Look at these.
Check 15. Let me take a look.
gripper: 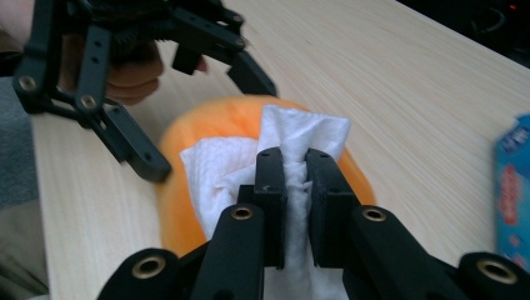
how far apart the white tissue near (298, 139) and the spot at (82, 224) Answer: I'd say 7.3 inches.
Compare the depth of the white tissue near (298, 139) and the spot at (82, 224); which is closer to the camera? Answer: Going with the white tissue near (298, 139).
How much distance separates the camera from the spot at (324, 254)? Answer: Looks like 2.9 inches.
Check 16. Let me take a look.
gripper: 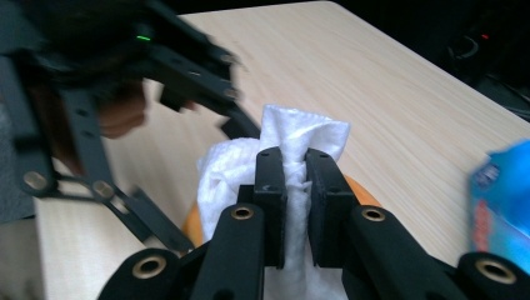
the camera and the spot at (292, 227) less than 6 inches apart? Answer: Yes.
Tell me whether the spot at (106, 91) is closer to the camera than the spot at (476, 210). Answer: Yes.
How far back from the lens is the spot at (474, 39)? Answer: Roughly 56.5 inches from the viewpoint.
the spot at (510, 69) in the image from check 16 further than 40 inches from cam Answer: Yes.
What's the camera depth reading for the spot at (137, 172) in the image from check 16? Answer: About 10.0 inches from the camera.
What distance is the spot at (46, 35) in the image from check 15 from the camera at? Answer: The camera is 5.1 inches from the spot at (46, 35) in the image from check 15.
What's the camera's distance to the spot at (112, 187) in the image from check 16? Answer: About 4.4 inches from the camera.
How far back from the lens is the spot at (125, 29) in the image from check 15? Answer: Somewhere near 6.1 inches.
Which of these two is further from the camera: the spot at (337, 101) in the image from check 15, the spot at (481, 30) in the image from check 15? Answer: The spot at (481, 30) in the image from check 15 is farther.
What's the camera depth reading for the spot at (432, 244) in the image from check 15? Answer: Depth: 8.2 inches.
